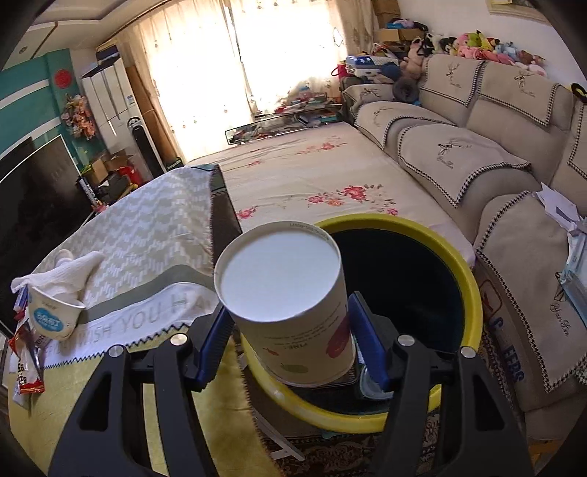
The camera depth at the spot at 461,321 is 15 centimeters.
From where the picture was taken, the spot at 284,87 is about 211 centimeters away.
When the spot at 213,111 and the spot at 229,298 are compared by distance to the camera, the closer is the spot at 229,298.
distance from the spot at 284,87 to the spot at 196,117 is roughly 108 centimeters
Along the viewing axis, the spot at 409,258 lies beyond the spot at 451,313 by 7 centimeters.
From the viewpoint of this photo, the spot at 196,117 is 220 centimeters away.
